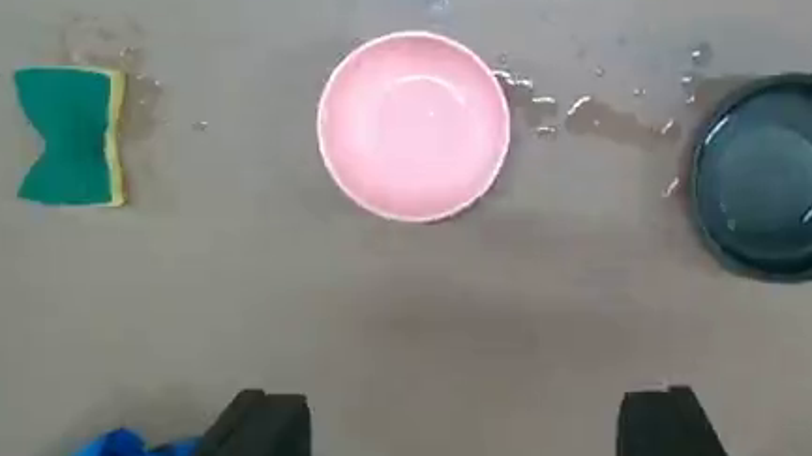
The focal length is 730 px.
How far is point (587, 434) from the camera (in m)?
0.61
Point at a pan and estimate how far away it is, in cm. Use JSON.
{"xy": [790, 175], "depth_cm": 58.4}
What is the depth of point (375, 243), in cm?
57.8
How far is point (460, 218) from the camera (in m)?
0.58
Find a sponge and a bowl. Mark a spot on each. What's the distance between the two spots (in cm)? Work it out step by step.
Sponge: at (74, 136), depth ≈ 53.3 cm
Bowl: at (415, 126), depth ≈ 55.9 cm
Difference in the image plane ≈ 25.0 cm
Depth difference = 55.9 - 53.3 = 2.6 cm
Total distance = √(difference in the image plane² + depth difference²) = √(25.0² + 2.6²) = 25.1 cm
